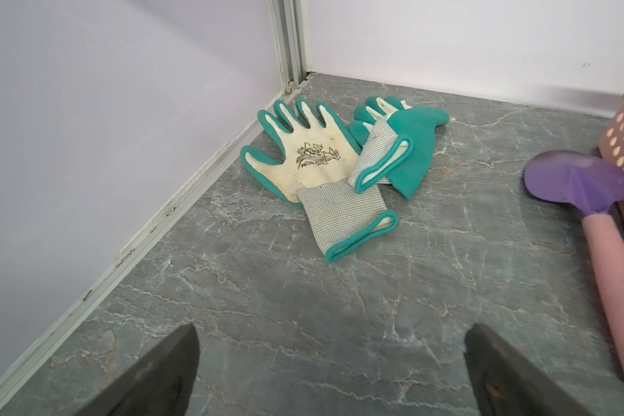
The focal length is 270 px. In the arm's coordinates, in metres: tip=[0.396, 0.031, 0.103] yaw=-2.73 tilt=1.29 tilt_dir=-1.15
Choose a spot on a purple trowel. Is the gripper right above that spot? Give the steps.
Purple trowel: pixel (583, 185)
Spot straight below the gripper: (331, 405)
Error right in the image ≈ 0.207 m
Error up in the image ≈ 0.126 m
Image right, in the arm's axes = (cos(yaw), sin(yaw)) = (cos(-2.73), sin(-2.73)) = (-0.916, -0.400)
Image up, in the arm's axes = (-sin(yaw), cos(yaw)) = (0.400, -0.916)
Move = error right * image right + error up * image up = 0.207 * (-0.916, -0.400) + 0.126 * (0.400, -0.916) = (-0.139, -0.198) m
New position = tip + move = (0.396, 0.031) + (-0.139, -0.198) = (0.257, -0.167) m
Length of the move = sqrt((-0.139)^2 + (-0.198)^2) = 0.242 m
Lined up (within 0.02 m)? 0.242 >= 0.02, so no
